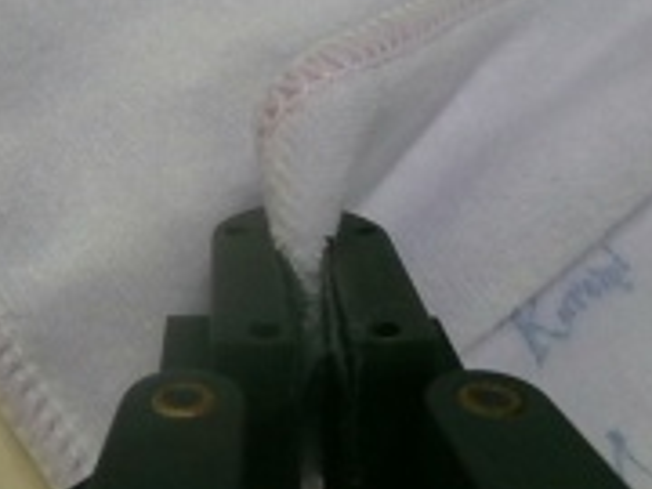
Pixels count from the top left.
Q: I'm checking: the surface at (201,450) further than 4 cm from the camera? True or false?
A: true
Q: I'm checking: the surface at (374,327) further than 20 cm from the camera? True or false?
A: false
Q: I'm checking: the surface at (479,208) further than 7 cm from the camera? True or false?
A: true
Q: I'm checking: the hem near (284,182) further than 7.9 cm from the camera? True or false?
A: true
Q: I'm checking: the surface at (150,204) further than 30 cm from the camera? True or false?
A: false
